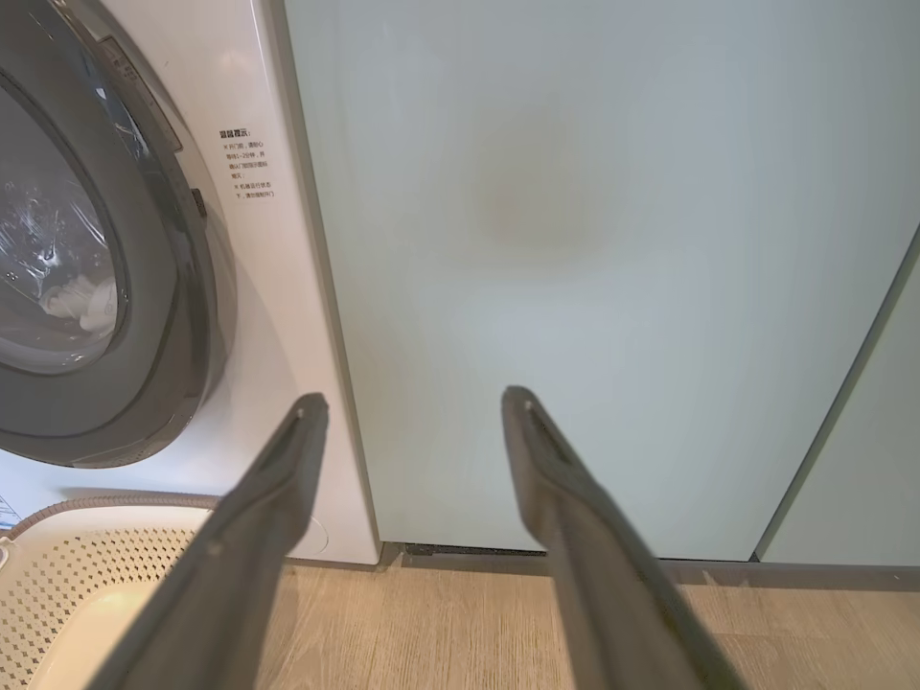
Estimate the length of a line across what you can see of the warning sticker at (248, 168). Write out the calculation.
Physical span ~ 4.9 cm
Edges: (238, 128), (257, 201)
Span in pixels = sqrt((257 - 238)**2 + (201 - 128)**2) = 75 px
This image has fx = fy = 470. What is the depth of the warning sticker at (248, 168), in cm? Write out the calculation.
Distance = focal length * physical span / span in pixels = 470 * 4.9 / 75 = 30.7 cm
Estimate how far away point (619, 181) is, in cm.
30.6
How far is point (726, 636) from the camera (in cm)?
52.8
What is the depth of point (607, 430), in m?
0.42
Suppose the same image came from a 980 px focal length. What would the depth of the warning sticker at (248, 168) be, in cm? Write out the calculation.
Distance = focal length * physical span / span in pixels = 980 * 4.9 / 75 = 64.0 cm
